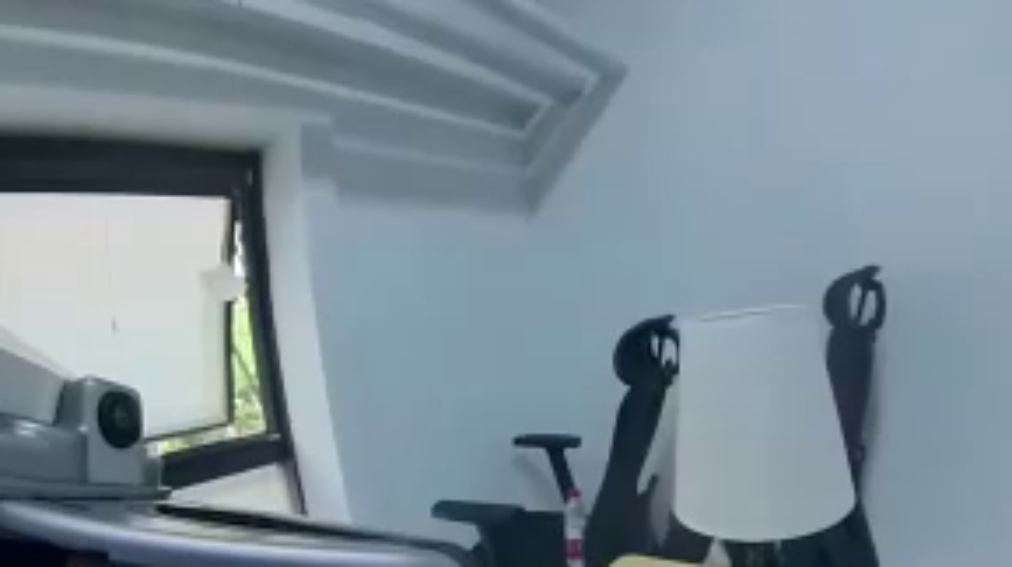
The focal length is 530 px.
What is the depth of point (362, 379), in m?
1.371
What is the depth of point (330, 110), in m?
1.405
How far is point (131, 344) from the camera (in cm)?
126.4
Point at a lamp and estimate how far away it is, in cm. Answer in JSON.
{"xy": [765, 474], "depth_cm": 37.9}
